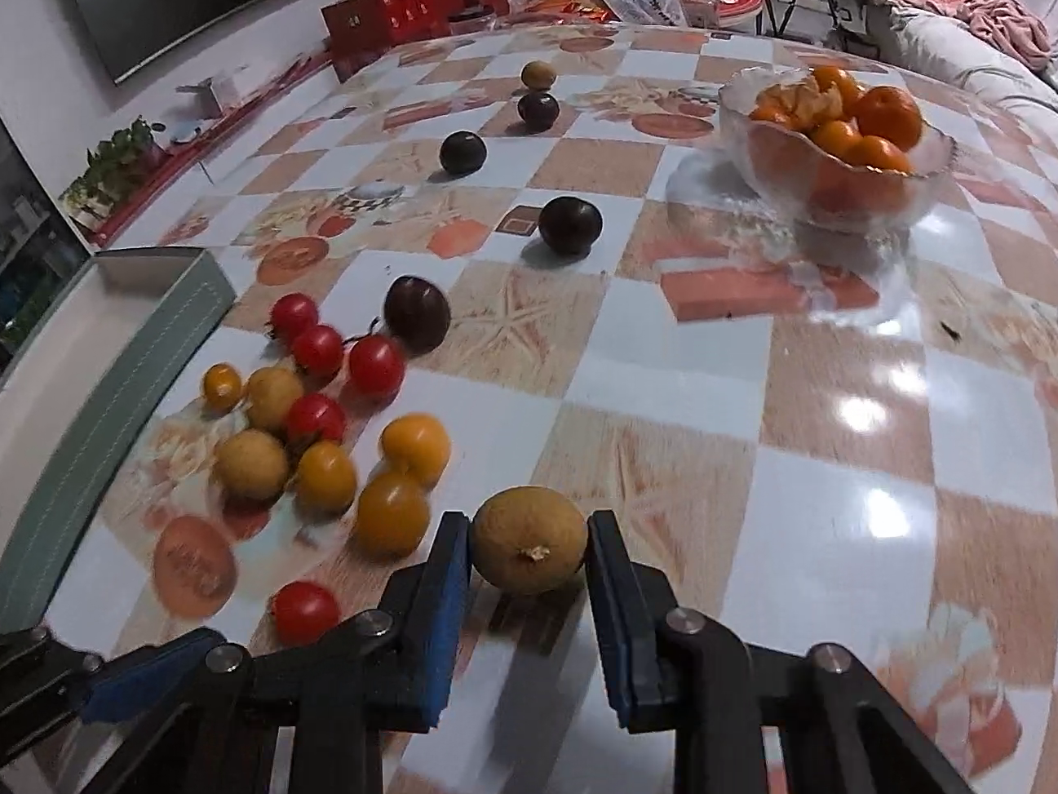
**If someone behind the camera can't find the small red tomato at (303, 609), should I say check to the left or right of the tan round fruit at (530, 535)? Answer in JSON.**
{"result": "left"}

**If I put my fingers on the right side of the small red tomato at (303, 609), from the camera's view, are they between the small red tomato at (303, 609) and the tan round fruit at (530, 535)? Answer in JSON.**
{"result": "yes"}

